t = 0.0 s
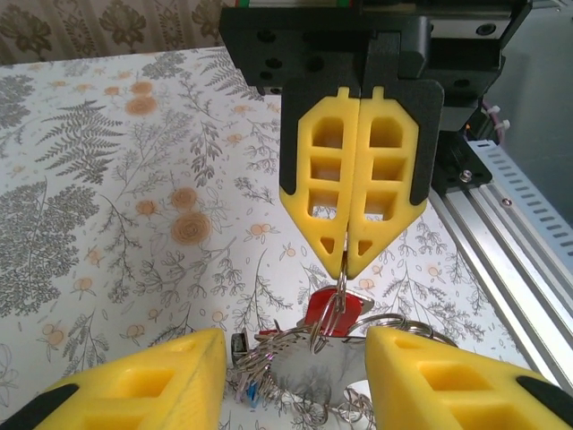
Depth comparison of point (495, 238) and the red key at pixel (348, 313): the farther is point (495, 238).
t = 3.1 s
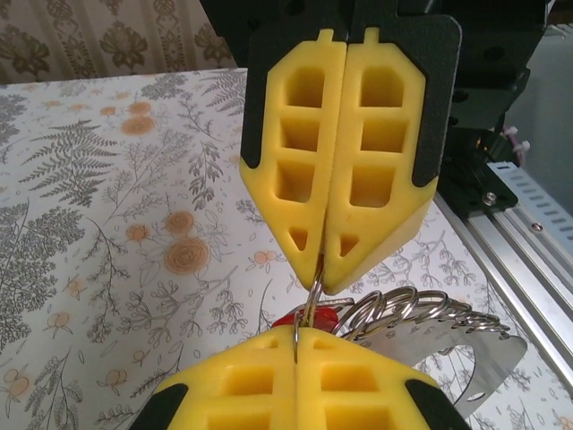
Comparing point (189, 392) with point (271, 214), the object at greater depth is point (271, 214).
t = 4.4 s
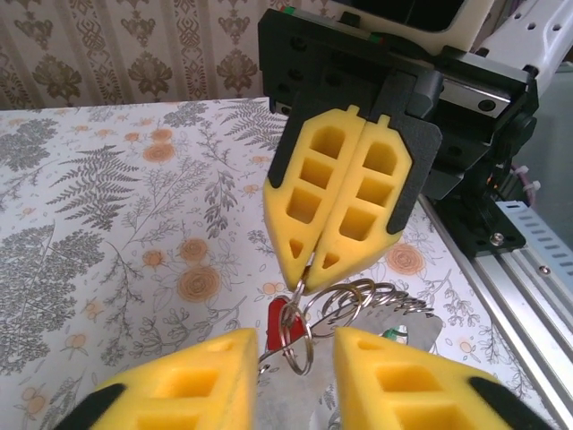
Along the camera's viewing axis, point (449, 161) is 0.16 m out.
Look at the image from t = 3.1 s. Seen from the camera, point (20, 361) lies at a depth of 0.24 m.
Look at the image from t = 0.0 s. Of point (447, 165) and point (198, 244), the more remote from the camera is point (447, 165).
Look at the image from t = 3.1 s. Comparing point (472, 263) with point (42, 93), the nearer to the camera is point (472, 263).
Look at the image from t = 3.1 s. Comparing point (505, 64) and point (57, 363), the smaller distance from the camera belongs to point (505, 64).
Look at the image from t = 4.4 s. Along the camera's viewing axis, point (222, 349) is 0.08 m out.
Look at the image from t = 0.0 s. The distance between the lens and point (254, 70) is 0.14 m.
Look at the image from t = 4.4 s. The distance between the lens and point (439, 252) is 0.36 m.
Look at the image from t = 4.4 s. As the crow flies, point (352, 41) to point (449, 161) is 0.07 m.
